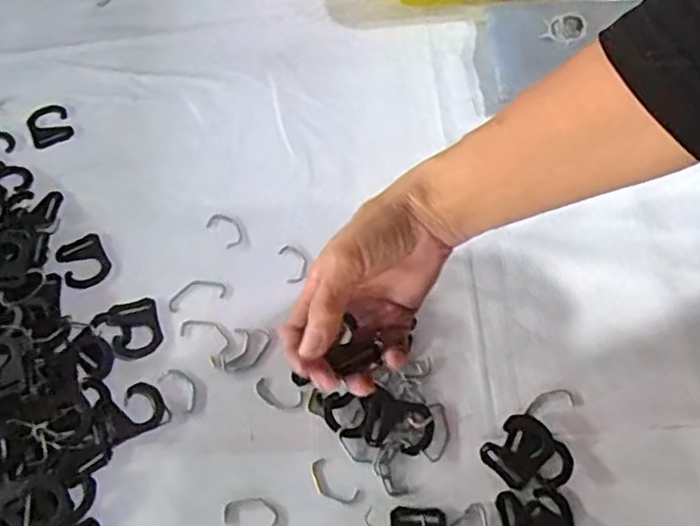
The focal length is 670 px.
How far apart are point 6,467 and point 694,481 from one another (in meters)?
0.43

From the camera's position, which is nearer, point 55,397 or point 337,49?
point 55,397

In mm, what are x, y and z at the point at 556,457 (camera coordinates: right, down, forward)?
(131, 124, 425)

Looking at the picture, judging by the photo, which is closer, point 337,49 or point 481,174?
point 481,174

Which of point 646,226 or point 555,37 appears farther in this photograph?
point 555,37

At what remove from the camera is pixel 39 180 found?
553 millimetres

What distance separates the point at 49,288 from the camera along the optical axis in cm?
49.7

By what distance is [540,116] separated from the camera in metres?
0.34

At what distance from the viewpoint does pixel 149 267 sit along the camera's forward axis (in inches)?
20.10

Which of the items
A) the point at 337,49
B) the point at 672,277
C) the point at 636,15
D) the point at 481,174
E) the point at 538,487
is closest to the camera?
the point at 636,15

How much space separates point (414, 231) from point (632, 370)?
0.633 feet

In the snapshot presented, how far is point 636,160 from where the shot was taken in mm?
329

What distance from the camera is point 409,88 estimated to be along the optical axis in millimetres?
590

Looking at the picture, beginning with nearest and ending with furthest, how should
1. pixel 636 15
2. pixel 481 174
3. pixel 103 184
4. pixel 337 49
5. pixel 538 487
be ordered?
pixel 636 15 → pixel 481 174 → pixel 538 487 → pixel 103 184 → pixel 337 49

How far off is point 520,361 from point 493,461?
0.07 metres

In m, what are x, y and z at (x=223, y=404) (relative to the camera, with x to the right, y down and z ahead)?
(-0.086, 0.096, 0.457)

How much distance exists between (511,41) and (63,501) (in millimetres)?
488

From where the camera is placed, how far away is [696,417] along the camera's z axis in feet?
1.43

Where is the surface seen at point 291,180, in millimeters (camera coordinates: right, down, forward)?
(-48, -68, 544)

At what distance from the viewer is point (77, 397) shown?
0.46 m

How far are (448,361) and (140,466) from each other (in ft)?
0.71

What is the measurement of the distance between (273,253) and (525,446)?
0.23 metres

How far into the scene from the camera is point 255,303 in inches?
19.39
